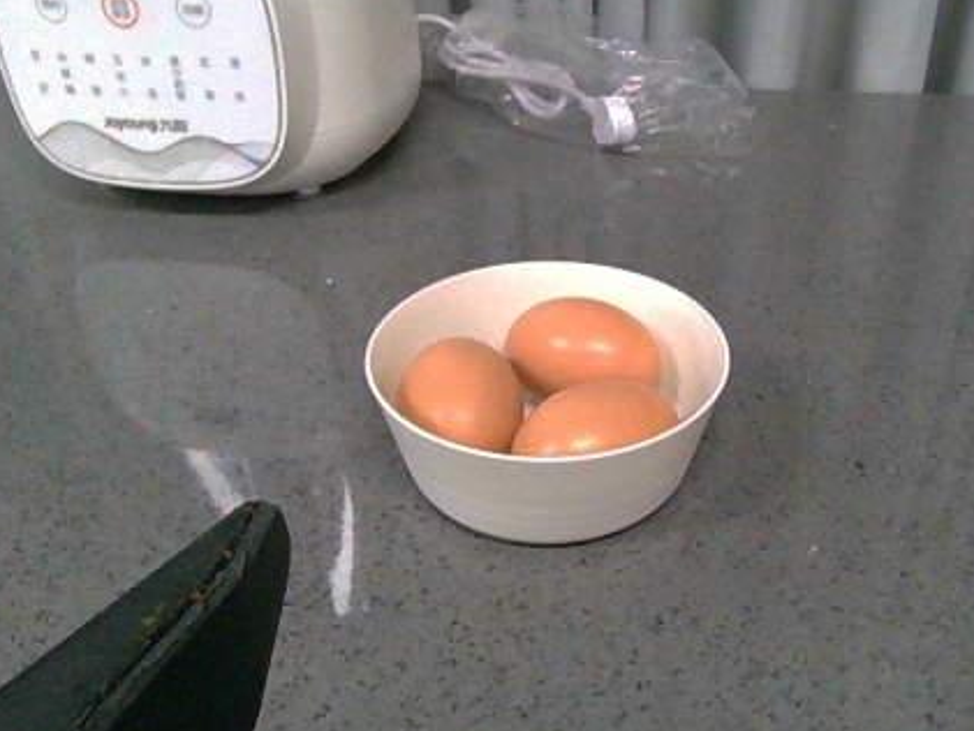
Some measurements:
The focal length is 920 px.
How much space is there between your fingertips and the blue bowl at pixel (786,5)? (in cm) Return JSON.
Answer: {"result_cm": null}
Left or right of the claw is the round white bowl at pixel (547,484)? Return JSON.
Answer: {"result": "left"}
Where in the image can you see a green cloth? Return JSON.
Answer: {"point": null}
